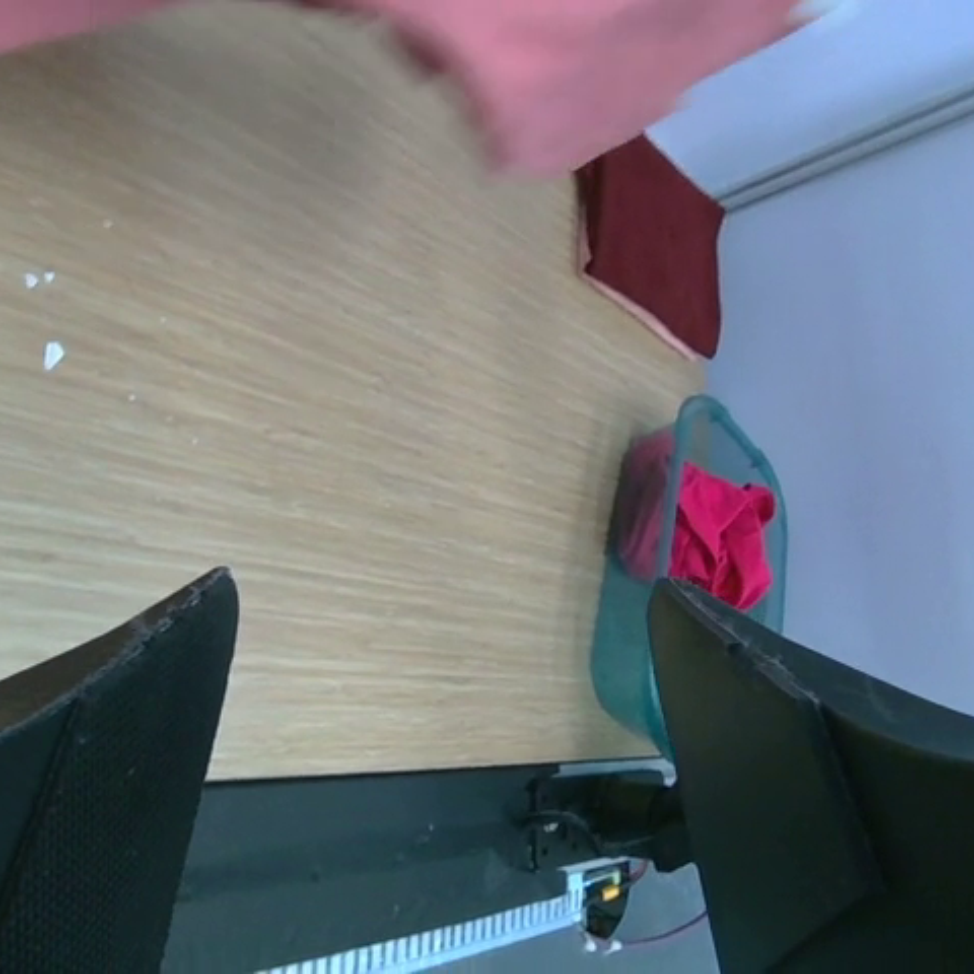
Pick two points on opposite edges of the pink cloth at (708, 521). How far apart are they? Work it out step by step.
Actual size ≈ 16.1 cm
Endpoints: (620, 494), (764, 538)
Size in the image = √((764 - 620)² + (538 - 494)²) = 151 px
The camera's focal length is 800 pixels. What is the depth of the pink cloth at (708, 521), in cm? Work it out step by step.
Depth = focal length × actual size / size in the image = 800 × 16.1 / 151 = 85.3 cm
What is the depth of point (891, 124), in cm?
93.3
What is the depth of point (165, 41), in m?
0.506
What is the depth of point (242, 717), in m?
0.478
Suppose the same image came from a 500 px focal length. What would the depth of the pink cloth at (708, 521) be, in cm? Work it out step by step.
Depth = focal length × actual size / size in the image = 500 × 16.1 / 151 = 53.3 cm
